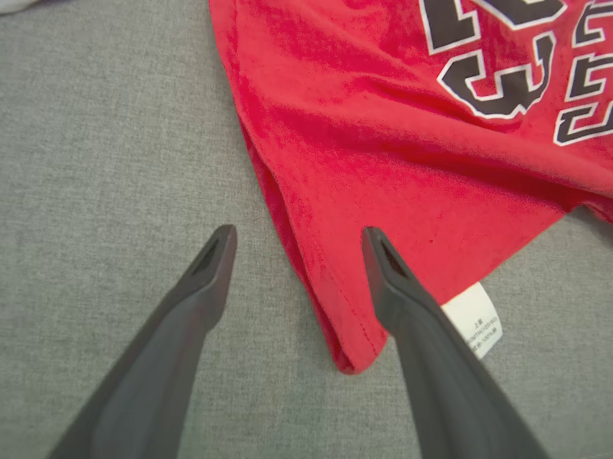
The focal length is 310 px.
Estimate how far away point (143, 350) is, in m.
0.06
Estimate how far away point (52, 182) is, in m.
0.13
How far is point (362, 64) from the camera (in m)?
0.17
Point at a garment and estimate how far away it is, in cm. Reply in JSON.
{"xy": [419, 160], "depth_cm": 16.9}
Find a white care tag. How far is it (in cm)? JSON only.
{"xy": [474, 319], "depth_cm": 15.2}
